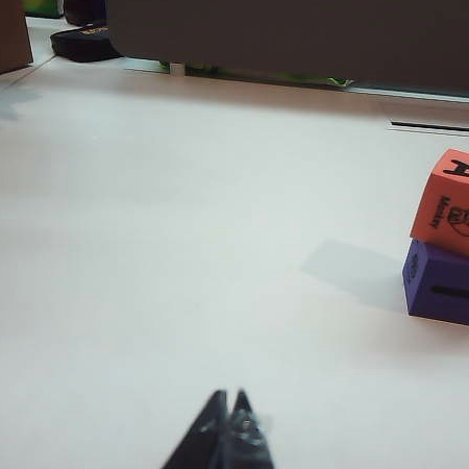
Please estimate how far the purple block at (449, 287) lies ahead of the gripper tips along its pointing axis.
19.0 centimeters
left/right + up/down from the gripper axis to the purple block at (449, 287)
12.2 centimeters to the right, 11.2 centimeters down
